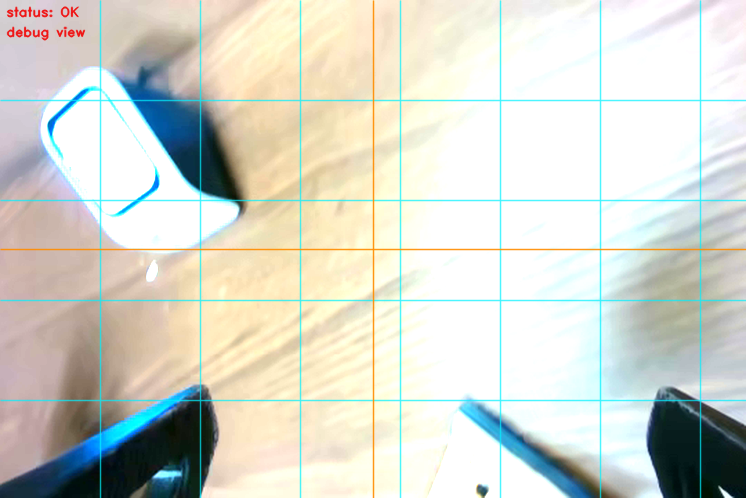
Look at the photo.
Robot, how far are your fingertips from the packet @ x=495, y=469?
23.4 cm

